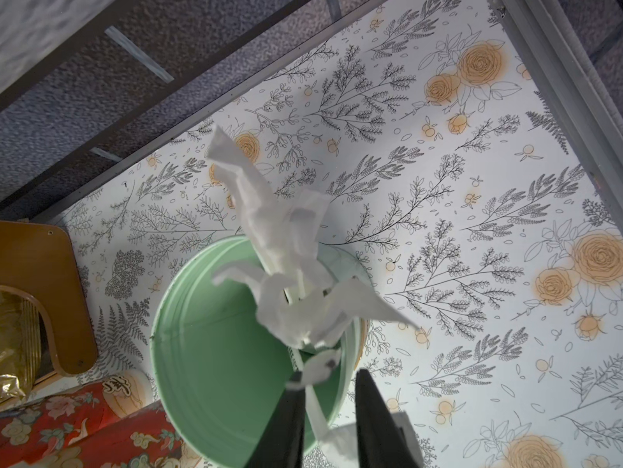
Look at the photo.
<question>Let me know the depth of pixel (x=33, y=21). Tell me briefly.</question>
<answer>Around 23.6 cm.</answer>
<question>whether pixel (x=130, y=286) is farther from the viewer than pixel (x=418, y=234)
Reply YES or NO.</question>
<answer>YES</answer>
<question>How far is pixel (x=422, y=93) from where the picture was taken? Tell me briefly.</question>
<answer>26.2 cm from the camera.</answer>
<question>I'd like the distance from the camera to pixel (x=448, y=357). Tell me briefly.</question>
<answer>Depth: 23.6 cm.</answer>
